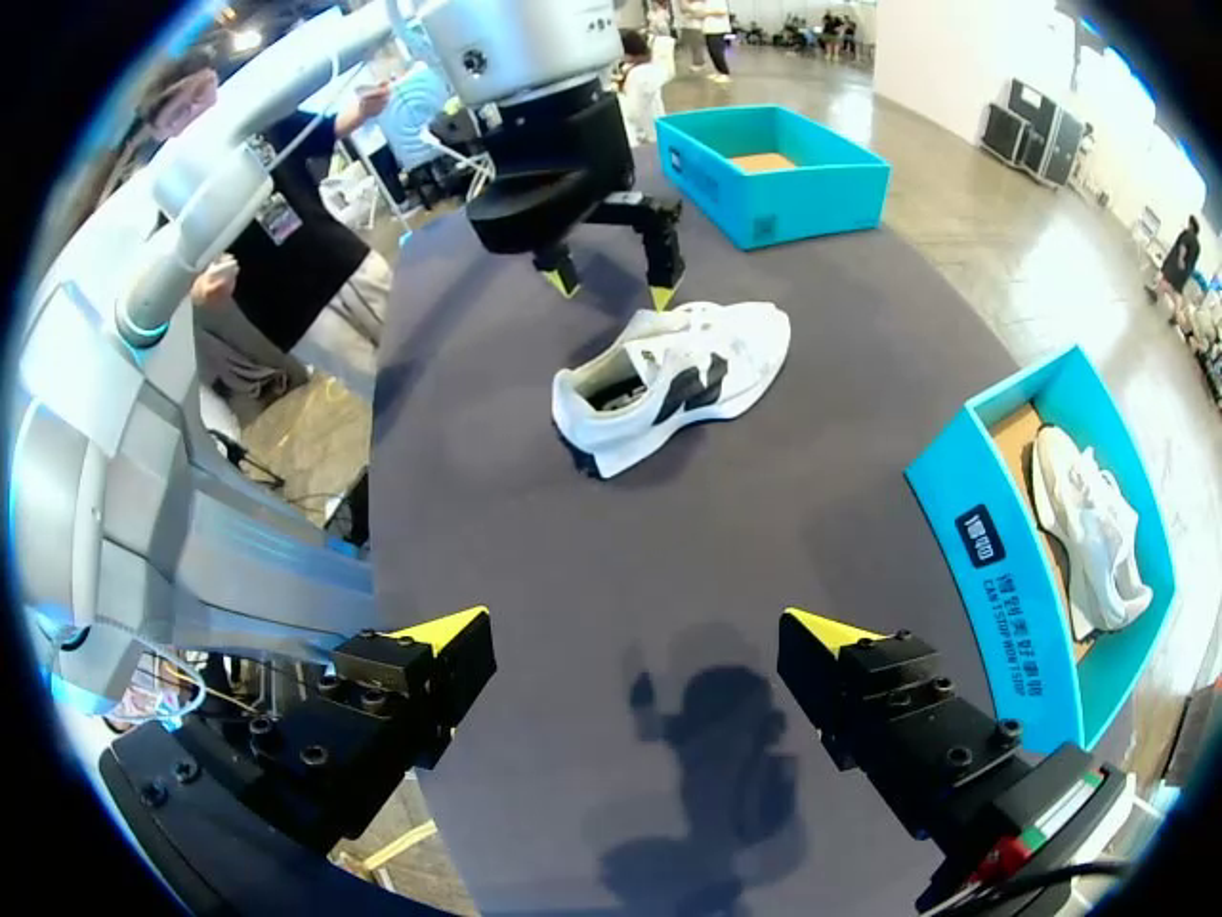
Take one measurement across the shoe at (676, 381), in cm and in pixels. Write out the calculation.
Physical size ≈ 13.2 cm
Opposite edges: (642, 309), (697, 423)
Apparent size = √((697 - 642)² + (423 - 309)²) = 127 px
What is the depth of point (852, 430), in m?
0.407
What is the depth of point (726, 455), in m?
0.421
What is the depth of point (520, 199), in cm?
17.2
